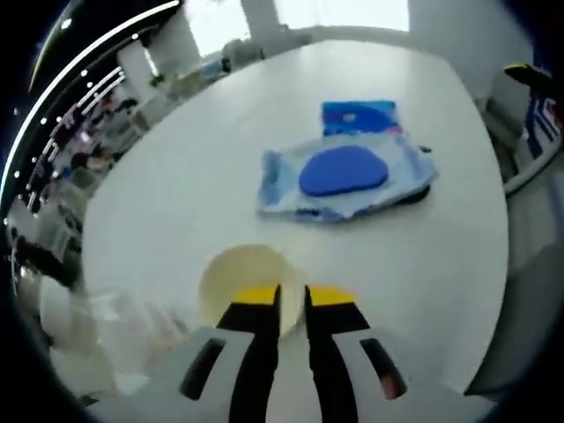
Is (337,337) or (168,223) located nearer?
(337,337)

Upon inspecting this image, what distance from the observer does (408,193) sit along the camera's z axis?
0.171 metres

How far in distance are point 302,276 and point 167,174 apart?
355 mm

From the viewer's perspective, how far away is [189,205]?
0.272 metres

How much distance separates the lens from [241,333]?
6.2 centimetres

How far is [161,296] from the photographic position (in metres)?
0.189

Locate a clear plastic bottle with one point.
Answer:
(128, 333)

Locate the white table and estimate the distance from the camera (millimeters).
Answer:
[220,159], 324 millimeters

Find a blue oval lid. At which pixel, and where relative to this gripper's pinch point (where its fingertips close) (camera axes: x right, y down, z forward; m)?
(344,174), offset (0.067, -0.089, 0.089)

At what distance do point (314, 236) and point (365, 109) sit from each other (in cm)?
22.9

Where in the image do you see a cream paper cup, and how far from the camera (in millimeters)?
(233, 278), 112 millimeters

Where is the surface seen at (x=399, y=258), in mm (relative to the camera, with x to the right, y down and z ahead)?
(114, 54, 165)

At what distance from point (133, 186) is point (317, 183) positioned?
0.478 m

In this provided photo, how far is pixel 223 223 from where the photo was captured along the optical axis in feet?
0.780

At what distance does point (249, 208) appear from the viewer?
9.55 inches

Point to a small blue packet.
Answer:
(357, 115)

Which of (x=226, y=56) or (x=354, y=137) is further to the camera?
(x=226, y=56)

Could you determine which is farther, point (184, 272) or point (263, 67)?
point (263, 67)

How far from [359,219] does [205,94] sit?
2.734ft

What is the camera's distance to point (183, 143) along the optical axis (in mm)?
413

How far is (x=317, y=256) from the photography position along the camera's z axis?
0.616ft

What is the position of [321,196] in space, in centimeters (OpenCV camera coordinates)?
(3.7, -1.2, 21.3)
